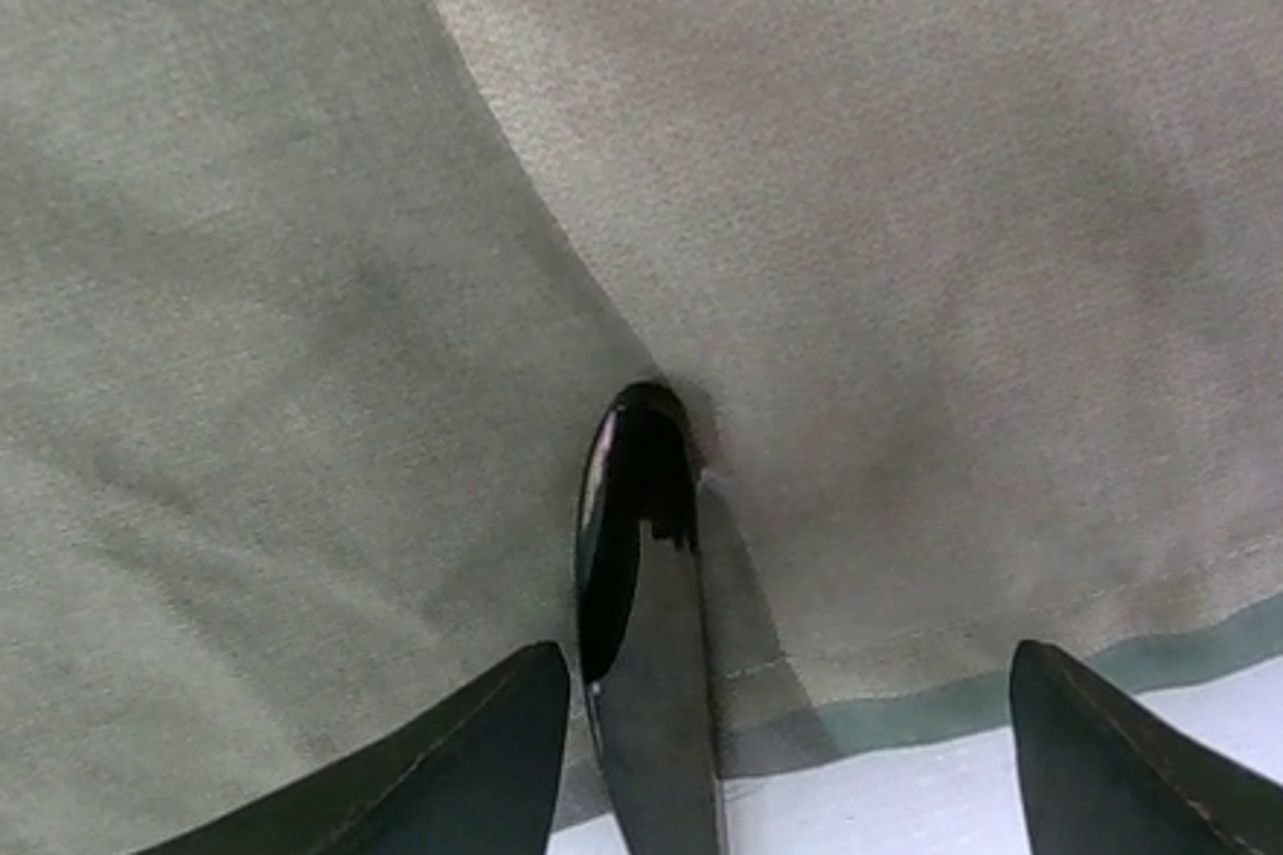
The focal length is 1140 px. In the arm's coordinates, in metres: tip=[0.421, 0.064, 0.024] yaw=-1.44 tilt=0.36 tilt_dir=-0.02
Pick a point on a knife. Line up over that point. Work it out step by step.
Knife: pixel (638, 522)
Spot straight below the gripper: (782, 649)
Gap right in the picture ≈ -0.017 m
Gap up in the picture ≈ 0.023 m
Picture right, in the arm's axes = (cos(yaw), sin(yaw)) = (cos(-1.44), sin(-1.44)) = (0.130, -0.991)
Picture up, in the arm's axes = (-sin(yaw), cos(yaw)) = (0.991, 0.130)
Move = gap right × picture right + gap up × picture up = -0.017 × (0.130, -0.991) + 0.023 × (0.991, 0.130) = (0.021, 0.020) m
Target = tip + move = (0.421, 0.064) + (0.021, 0.020) = (0.442, 0.084) m
Length of the move = √(0.021² + 0.020²) = 0.029 m
Lined up before the move (within 0.02 m)? 0.029 ≥ 0.02, so no
